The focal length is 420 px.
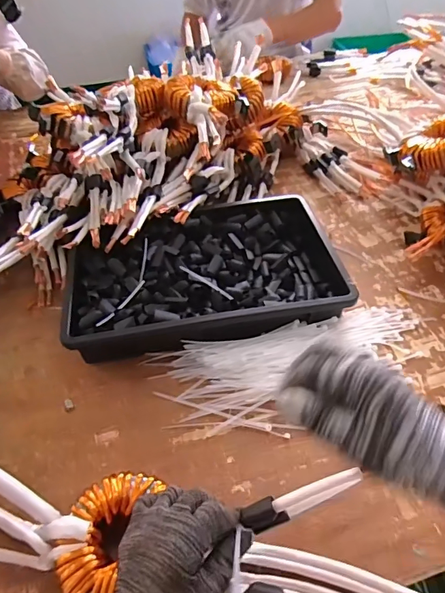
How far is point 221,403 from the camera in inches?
19.74

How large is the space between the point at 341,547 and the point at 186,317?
29.6 centimetres

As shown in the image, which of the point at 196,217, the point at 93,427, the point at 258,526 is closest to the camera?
the point at 258,526

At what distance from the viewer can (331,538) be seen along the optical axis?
0.414 m

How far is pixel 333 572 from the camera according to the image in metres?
0.385

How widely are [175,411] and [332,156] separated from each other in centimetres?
55.8

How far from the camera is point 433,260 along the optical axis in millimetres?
673

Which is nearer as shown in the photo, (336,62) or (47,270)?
(47,270)

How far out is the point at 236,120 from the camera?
760mm

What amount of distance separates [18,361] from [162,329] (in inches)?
8.19

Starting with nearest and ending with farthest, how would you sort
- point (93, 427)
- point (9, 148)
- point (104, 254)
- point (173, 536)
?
1. point (173, 536)
2. point (93, 427)
3. point (104, 254)
4. point (9, 148)

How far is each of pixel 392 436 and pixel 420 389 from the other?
11.53 inches

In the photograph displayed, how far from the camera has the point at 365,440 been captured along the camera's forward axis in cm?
26.0

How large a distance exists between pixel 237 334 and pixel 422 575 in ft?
1.002

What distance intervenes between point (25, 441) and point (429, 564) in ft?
1.417

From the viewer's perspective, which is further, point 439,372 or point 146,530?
point 439,372

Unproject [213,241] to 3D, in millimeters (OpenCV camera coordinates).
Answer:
(-14, -83, 646)

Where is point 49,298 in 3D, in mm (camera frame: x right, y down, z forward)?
(-257, 4, 630)

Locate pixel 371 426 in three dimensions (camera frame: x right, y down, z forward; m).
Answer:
(0.092, 0.080, 0.262)

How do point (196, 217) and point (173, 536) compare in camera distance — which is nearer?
point (173, 536)

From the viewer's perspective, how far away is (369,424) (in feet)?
0.861

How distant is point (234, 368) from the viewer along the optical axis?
509 millimetres

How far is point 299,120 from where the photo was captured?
829 millimetres
